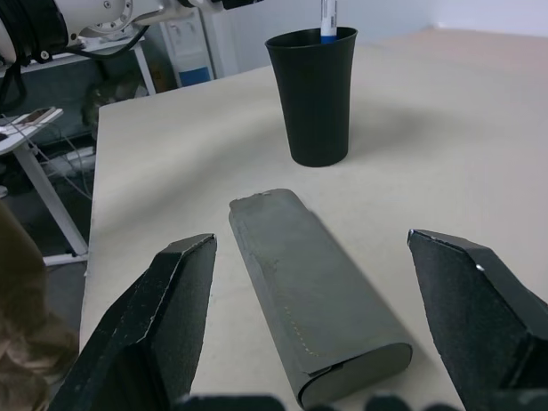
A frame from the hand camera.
Input: Tell me if the cup located at (317, 93) is nearer to the camera than 0.6 meters. Answer yes or no.
Output: Yes
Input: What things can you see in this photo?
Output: A grey case, a black cup with a pen-like item in it, a table, gripper fingers, part of a white robot arm, cables and someone's brown trousers
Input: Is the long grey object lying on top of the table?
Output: Yes, it is.
Input: Estimate the distance between the camera and the spot at (342, 116).
Output: 0.310 meters
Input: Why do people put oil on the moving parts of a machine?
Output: Oil reduces friction, so the parts move smoothly and wear out more slowly.
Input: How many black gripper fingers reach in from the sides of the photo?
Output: Two
